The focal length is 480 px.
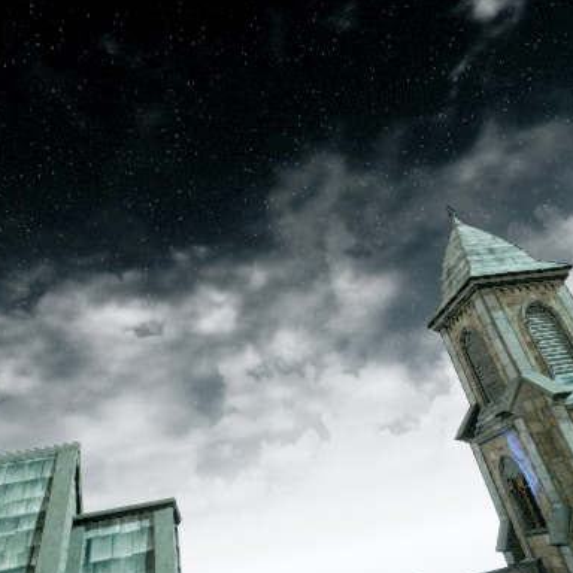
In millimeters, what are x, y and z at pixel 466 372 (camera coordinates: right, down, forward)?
(9527, 4416, 26510)

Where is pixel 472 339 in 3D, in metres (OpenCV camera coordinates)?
(9.60, 2.61, 25.65)

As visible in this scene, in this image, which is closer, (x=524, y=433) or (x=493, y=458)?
(x=524, y=433)

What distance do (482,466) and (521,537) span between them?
314cm

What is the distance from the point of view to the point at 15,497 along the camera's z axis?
1718cm

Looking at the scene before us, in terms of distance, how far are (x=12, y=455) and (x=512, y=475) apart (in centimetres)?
2093

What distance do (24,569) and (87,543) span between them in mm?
2319

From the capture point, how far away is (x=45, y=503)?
17117 mm

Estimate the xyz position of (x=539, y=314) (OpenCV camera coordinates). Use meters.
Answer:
(12.30, 1.21, 24.10)

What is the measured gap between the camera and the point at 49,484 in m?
17.6

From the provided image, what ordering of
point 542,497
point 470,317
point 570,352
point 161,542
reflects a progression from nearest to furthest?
point 161,542 < point 542,497 < point 570,352 < point 470,317

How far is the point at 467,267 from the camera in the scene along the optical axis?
25774 mm

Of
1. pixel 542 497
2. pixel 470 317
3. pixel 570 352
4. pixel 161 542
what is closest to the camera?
pixel 161 542

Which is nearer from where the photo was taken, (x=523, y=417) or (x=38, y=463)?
(x=38, y=463)

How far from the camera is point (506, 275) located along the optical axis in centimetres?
2456

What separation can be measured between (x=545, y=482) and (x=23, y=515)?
1968 cm

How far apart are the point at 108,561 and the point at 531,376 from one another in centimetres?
1829

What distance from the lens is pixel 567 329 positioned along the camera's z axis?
23715mm

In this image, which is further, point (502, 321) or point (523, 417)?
point (502, 321)

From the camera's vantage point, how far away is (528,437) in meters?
21.2

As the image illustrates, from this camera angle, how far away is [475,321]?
82.1 feet

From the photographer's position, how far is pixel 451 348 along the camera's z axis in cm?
2758

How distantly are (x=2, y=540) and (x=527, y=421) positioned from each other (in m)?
20.2
